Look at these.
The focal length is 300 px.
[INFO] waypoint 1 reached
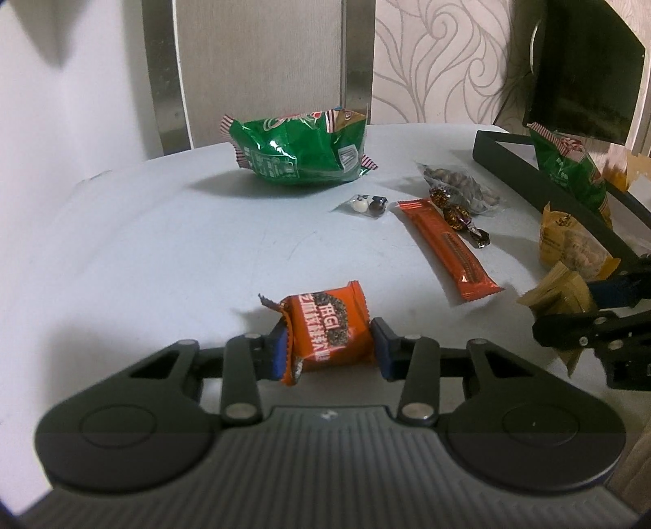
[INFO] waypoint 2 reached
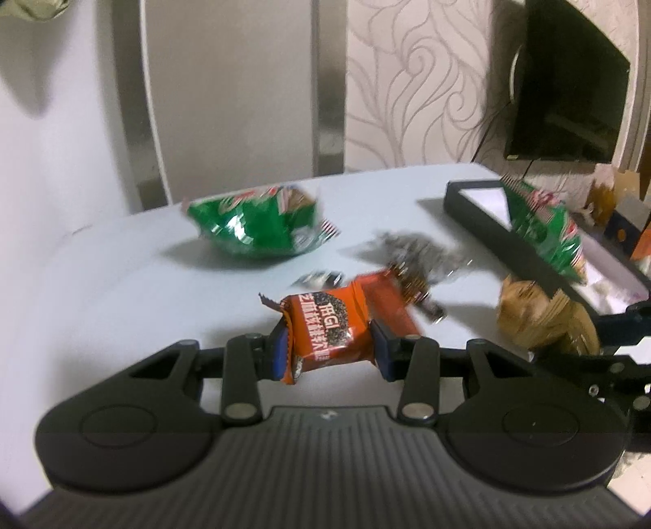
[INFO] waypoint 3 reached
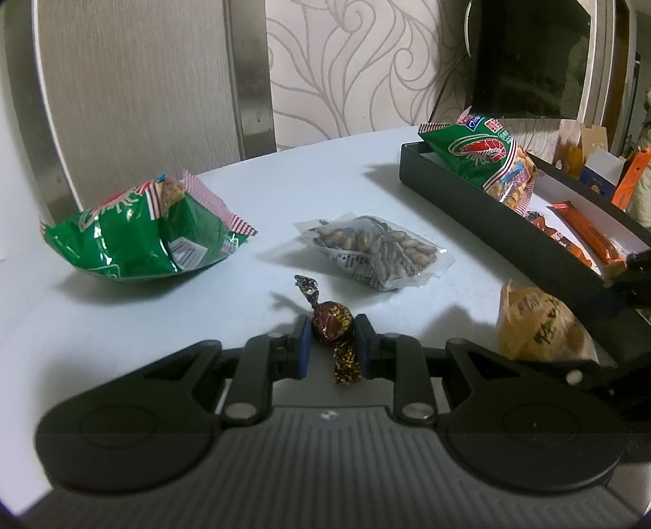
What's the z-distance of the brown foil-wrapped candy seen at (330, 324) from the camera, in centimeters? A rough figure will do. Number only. 15
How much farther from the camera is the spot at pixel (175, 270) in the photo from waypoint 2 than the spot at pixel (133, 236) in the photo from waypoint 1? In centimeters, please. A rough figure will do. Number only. 5
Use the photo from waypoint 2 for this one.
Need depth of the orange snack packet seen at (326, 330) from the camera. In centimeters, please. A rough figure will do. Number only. 13
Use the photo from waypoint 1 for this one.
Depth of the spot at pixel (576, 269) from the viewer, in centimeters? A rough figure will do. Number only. 18
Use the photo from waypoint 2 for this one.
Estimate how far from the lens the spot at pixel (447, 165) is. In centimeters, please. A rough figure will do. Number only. 55
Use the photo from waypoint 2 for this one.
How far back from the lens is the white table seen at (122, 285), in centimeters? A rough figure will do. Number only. 27
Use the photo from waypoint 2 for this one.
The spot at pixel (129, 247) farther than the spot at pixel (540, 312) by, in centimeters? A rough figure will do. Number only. 13
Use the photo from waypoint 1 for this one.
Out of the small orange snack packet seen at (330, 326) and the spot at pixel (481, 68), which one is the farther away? spot at pixel (481, 68)
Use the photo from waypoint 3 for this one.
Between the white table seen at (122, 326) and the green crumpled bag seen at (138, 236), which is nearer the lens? green crumpled bag
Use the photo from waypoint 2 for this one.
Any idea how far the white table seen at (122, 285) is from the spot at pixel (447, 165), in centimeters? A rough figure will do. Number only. 58
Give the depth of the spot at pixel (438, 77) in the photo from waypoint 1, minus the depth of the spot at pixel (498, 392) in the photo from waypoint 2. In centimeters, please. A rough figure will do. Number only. 51
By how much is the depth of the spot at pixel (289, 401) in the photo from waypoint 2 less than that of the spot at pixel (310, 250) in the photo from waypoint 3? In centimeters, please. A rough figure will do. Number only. 5
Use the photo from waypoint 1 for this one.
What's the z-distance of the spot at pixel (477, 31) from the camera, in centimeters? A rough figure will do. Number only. 50
